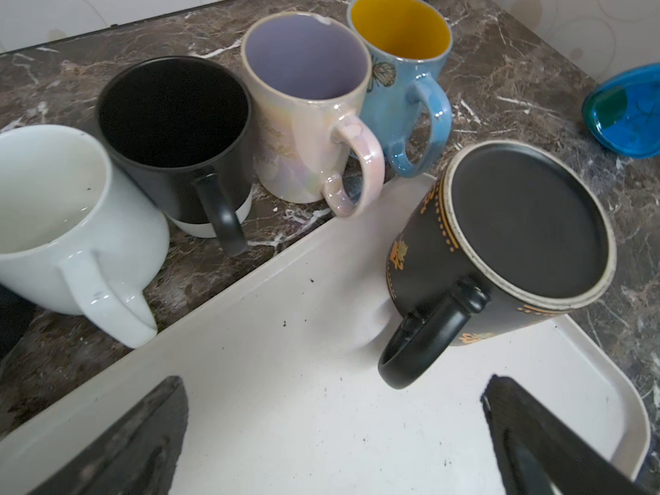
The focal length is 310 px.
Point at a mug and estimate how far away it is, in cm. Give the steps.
Pixel: (521, 230)
Opposite edges: (440, 177), (509, 330)
Size in pixels = sqrt((509 - 440)^2 + (330 - 177)^2) = 168 px
Actual size: about 9.0 cm
Distance from the camera = focal length * actual size / size in pixels = 310 * 9.0 / 168 = 16.6 cm
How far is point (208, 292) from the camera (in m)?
0.239
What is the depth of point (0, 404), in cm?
19.0
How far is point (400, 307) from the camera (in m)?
0.245
